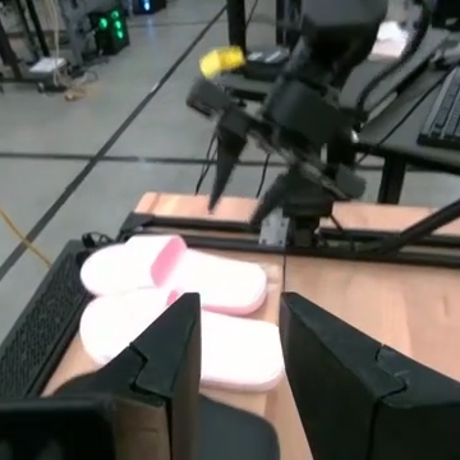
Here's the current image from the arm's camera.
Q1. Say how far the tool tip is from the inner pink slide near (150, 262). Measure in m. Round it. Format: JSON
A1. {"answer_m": 0.42}

